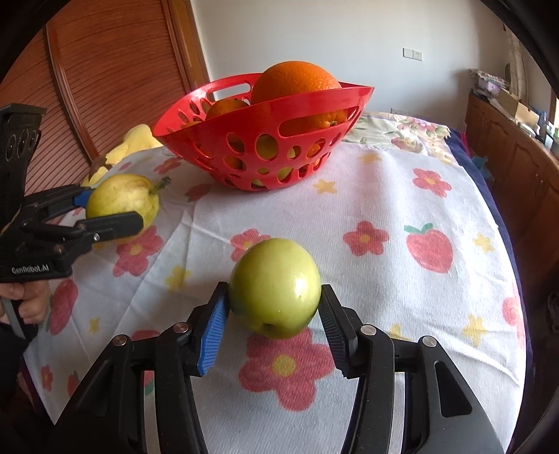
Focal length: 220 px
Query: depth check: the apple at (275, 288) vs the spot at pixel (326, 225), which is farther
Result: the spot at pixel (326, 225)
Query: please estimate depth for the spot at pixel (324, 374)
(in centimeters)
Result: 10.0 centimeters
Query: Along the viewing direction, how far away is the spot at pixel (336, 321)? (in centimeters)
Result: 8.2 centimeters
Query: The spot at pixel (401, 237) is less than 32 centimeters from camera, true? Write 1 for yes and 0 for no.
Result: 1
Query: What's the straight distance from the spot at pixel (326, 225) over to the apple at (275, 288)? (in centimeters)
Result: 9.7 centimeters
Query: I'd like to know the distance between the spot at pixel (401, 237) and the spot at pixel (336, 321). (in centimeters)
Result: 11.1 centimeters
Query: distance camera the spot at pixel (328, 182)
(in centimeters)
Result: 21.4 centimeters
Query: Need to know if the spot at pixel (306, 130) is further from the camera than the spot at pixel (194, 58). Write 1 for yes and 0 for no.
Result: 0
